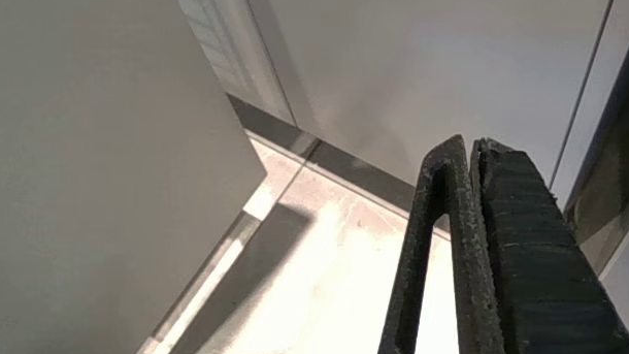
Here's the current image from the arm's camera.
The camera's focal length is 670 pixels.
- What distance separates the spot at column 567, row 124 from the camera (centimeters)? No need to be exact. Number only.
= 55
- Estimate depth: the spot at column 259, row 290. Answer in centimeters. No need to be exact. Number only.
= 89
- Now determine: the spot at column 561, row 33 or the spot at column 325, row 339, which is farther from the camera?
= spot at column 325, row 339
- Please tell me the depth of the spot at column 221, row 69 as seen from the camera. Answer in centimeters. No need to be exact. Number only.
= 86
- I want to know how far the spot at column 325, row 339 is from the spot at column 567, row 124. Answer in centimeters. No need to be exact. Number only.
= 44
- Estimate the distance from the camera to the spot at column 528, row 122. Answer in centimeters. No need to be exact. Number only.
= 58
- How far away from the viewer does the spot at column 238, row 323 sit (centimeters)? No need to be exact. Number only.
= 88
